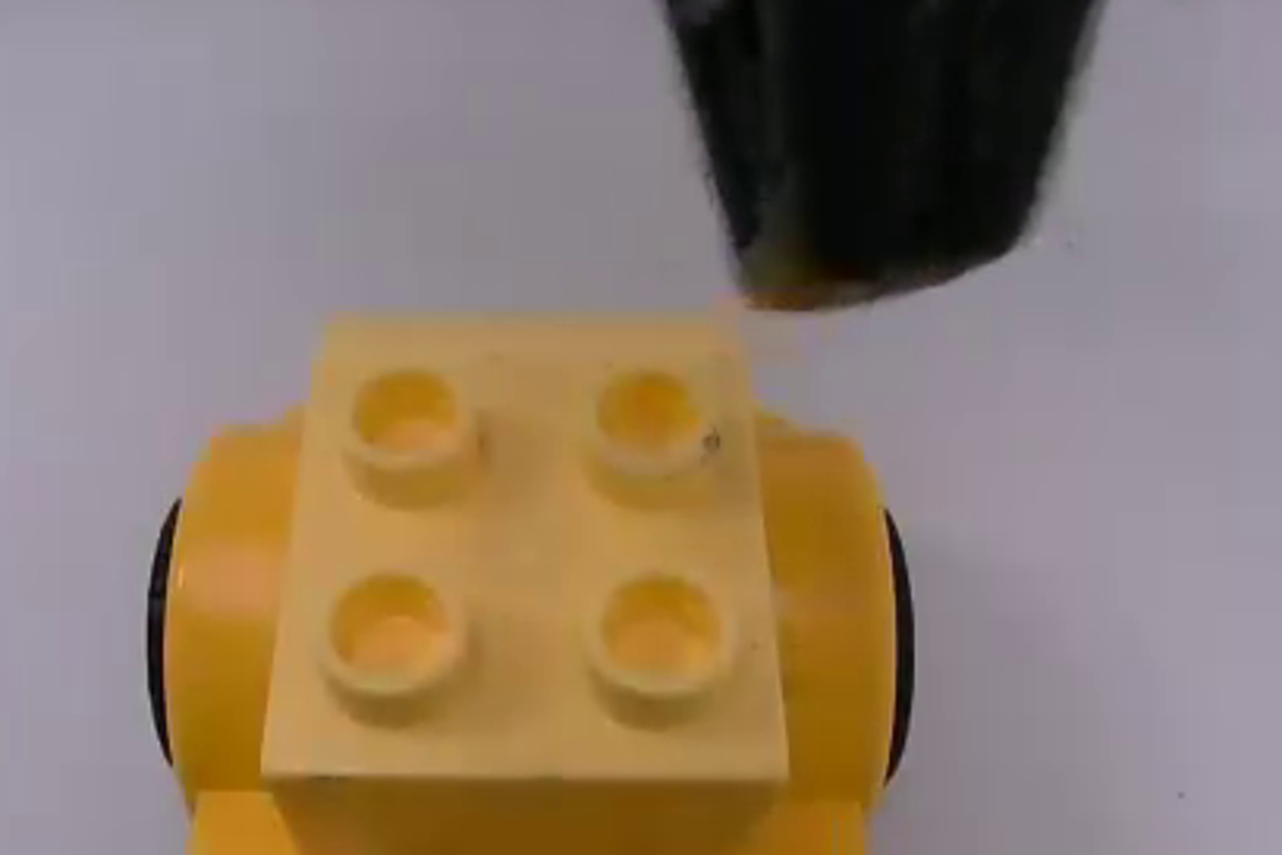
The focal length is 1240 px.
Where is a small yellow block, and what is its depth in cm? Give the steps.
Pixel: (523, 686)
Edge pixels: (284, 600), (771, 600)
Span in the image = 771 - 284 = 487 px
Physical span ~ 3.3 cm
Distance from the camera = focal length * physical span / span in the image = 1240 * 3.3 / 487 = 8.4 cm
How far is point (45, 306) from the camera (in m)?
0.16
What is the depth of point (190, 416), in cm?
14.6
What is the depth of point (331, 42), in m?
0.19
